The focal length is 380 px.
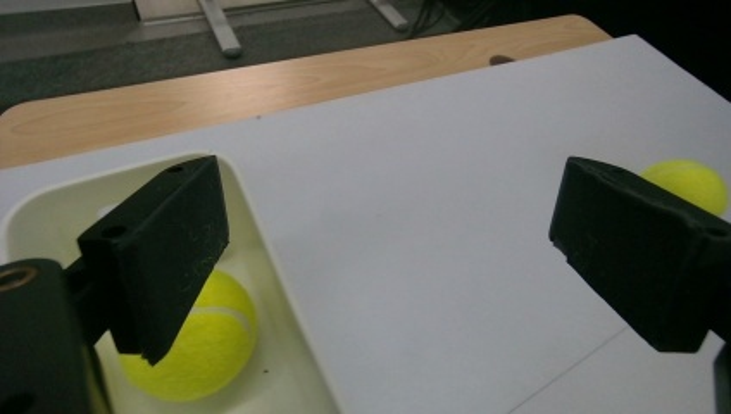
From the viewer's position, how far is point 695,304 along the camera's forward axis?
63 mm

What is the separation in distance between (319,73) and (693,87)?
521 millimetres

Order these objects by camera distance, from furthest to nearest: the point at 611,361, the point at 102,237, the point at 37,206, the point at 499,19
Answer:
the point at 499,19, the point at 611,361, the point at 37,206, the point at 102,237

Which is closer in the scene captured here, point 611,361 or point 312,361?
point 312,361

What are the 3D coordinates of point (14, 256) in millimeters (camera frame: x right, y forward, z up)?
(-144, 153, -20)

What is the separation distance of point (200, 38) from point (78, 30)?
0.435m

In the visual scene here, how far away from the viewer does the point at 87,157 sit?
29.5 centimetres

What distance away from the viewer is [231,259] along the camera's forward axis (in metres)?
0.245

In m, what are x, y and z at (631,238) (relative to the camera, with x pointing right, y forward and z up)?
(0.051, 0.071, -0.006)

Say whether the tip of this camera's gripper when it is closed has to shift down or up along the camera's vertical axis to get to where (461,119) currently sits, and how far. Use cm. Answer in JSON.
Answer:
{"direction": "up", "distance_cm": 8.6}

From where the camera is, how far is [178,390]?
0.178 metres

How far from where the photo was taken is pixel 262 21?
1.653m

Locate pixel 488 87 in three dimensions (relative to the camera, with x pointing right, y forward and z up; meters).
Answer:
(0.143, 0.432, 0.139)

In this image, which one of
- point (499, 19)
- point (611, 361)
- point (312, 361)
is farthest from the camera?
point (499, 19)

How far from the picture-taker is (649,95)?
1.590ft

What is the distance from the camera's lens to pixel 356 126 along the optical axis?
14.15 inches

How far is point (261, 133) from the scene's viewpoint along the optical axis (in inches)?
13.20

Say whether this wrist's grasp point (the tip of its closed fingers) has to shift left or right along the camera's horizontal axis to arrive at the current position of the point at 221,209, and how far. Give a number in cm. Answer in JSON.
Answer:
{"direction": "left", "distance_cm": 4.1}

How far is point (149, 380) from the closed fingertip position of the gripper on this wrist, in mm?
155

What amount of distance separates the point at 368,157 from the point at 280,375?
0.193 metres

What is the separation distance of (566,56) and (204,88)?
464mm

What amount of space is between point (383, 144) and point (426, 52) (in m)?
0.215

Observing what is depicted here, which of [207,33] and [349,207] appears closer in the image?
[349,207]

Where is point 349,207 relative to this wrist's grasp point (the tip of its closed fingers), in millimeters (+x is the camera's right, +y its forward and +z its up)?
(-18, 195, -5)

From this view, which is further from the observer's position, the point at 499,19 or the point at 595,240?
the point at 499,19

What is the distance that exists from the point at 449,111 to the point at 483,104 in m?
0.046

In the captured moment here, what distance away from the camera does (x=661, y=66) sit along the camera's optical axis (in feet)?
1.770
